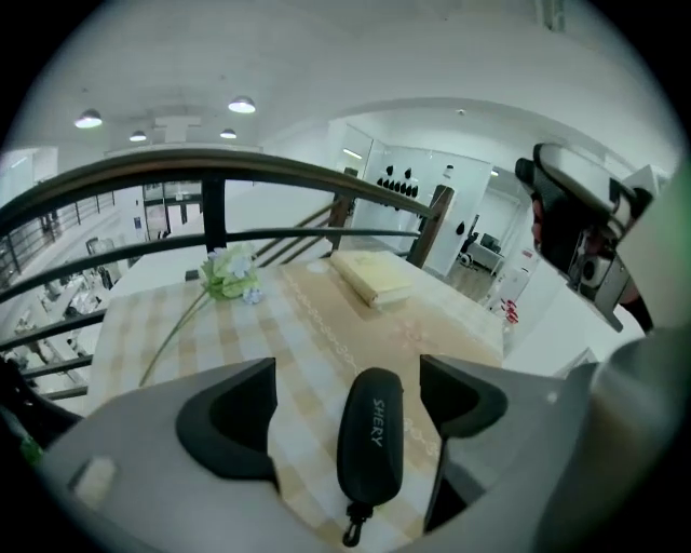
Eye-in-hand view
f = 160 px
Q1. Of the table seen at column 302, row 314 and point column 230, row 205, which sits deeper in the scene?
A1. point column 230, row 205

Q2. What's the z-distance of point column 260, row 256 from the camera in cm? No need to be exact. Leave out the unit.
A2. 192

Q3. Taking depth into account, what's the distance between point column 489, row 268 and the table seen at column 302, row 314 in cm? No need to be exact. Leave out the unit.
A3. 615

Q4. Please identify which of point column 436, row 230 and point column 489, row 268 is nearest the camera.
A4. point column 436, row 230

Q5. How far does point column 287, row 317 lie from the point of view of this shot in cm? No need to be exact. Leave out the unit.
A5. 29

Q6. Estimate the camera's range to point column 295, row 252. [cm] No need to be exact. Leave out the unit.
A6. 224

Q7. Tell me how far into the scene point column 439, row 234 sits, measured from the camera. [cm] No need to be exact. Leave out the unit.
A7. 299

